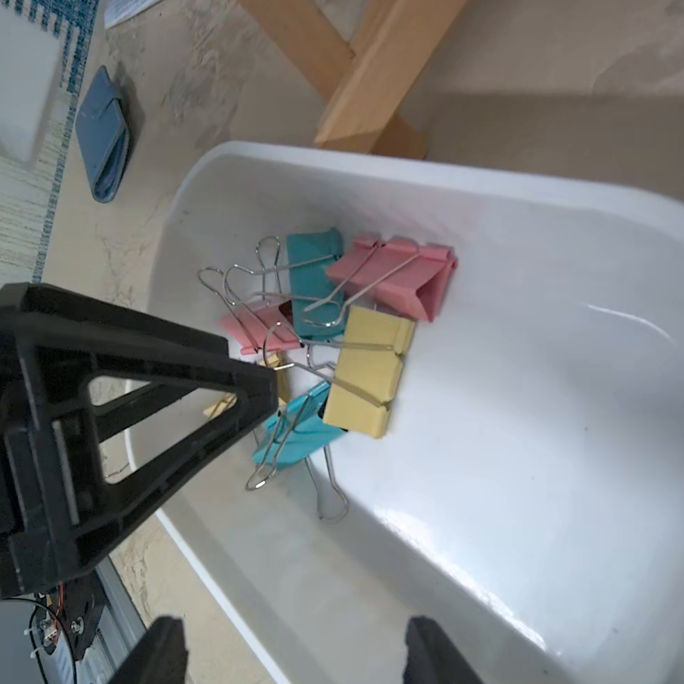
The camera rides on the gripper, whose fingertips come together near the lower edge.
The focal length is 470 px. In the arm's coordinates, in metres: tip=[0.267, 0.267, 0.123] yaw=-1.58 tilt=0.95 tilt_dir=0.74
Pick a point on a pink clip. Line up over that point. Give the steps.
Pink clip: at (409, 284)
Where the gripper would land: (503, 570)
Offset right in the picture ≈ -0.021 m
Offset up in the picture ≈ 0.104 m
Picture right, in the arm's axes = (cos(yaw), sin(yaw)) = (cos(-1.58), sin(-1.58)) = (-0.009, -1.000)
Picture up, in the arm's axes = (-sin(yaw), cos(yaw)) = (1.000, -0.009)
Move = offset right × picture right + offset up × picture up = -0.021 × (-0.009, -1.000) + 0.104 × (1.000, -0.009) = (0.104, 0.020) m
Target = tip + move = (0.267, 0.267) + (0.104, 0.020) = (0.371, 0.287) m
Distance to move = √(0.104² + 0.020²) = 0.106 m
Lined up already (within 0.02 m)? 0.106 ≥ 0.02, so no
